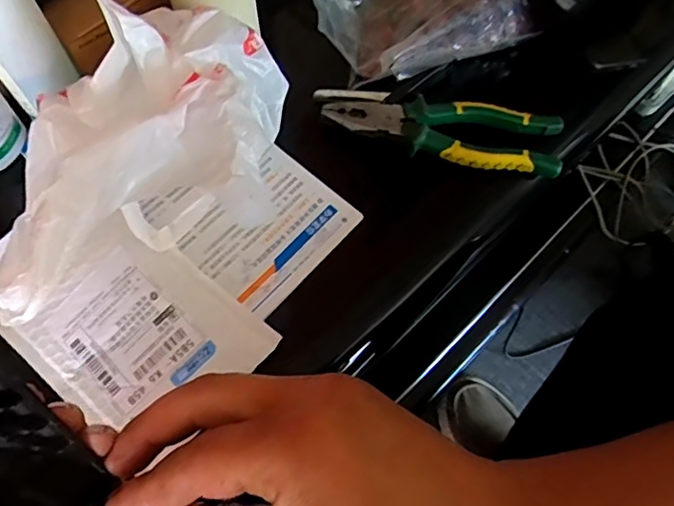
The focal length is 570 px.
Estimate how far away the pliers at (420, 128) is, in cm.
46.8
